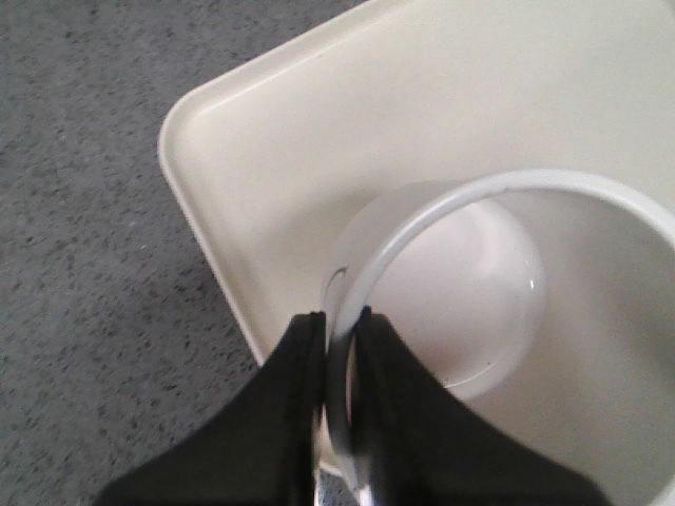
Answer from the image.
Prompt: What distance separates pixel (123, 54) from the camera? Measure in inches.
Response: About 11.8 in from the camera.

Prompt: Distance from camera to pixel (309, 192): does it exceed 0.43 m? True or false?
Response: false

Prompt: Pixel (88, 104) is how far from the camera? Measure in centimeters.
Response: Roughly 29.5 cm from the viewpoint.

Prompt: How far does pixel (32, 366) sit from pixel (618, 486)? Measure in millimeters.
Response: Approximately 266 mm.

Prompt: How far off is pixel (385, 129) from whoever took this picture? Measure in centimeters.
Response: That's 29.0 cm.

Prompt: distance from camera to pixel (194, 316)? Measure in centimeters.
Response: 27.4 cm or so.

